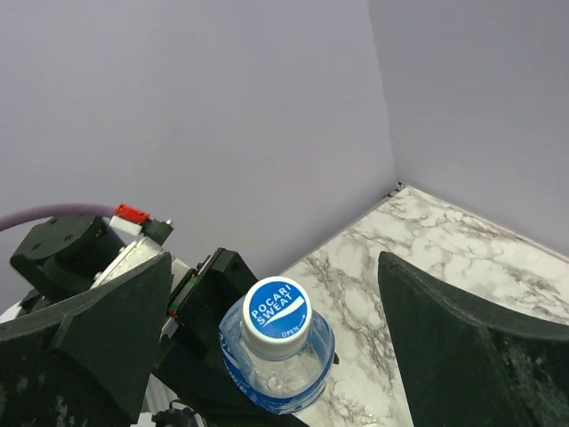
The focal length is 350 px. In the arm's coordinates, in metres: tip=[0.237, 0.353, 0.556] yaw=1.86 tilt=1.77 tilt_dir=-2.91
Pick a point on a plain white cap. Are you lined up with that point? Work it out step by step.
Plain white cap: at (265, 347)
Where the gripper would land if lowered straight down: (282, 281)
Gap right in the image ≈ -0.010 m
Gap up in the image ≈ -0.025 m
Image right, in the arm's axes = (cos(yaw), sin(yaw)) = (cos(1.86), sin(1.86)) = (-0.285, 0.958)
Image up, in the arm's axes = (-sin(yaw), cos(yaw)) = (-0.958, -0.285)
Move = gap right × image right + gap up × image up = -0.010 × (-0.285, 0.958) + (-0.025) × (-0.958, -0.285) = (0.027, -0.002) m
New position = tip + move = (0.237, 0.353) + (0.027, -0.002) = (0.264, 0.351) m
Length of the move = √(0.027² + (-0.002)²) = 0.027 m
Lined up (within 0.02 m)? 0.027 ≥ 0.02, so no
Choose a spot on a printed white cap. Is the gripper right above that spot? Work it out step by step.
Printed white cap: at (277, 309)
Where the gripper would land if lowered straight down: (282, 281)
Gap right in the image ≈ -0.003 m
Gap up in the image ≈ -0.013 m
Image right, in the arm's axes = (cos(yaw), sin(yaw)) = (cos(1.86), sin(1.86)) = (-0.285, 0.958)
Image up, in the arm's axes = (-sin(yaw), cos(yaw)) = (-0.958, -0.285)
Move = gap right × image right + gap up × image up = -0.003 × (-0.285, 0.958) + (-0.013) × (-0.958, -0.285) = (0.013, 0.001) m
New position = tip + move = (0.237, 0.353) + (0.013, 0.001) = (0.250, 0.354) m
Length of the move = √(0.013² + 0.001²) = 0.013 m
Lined up (within 0.02 m)? 0.013 < 0.02, so yes
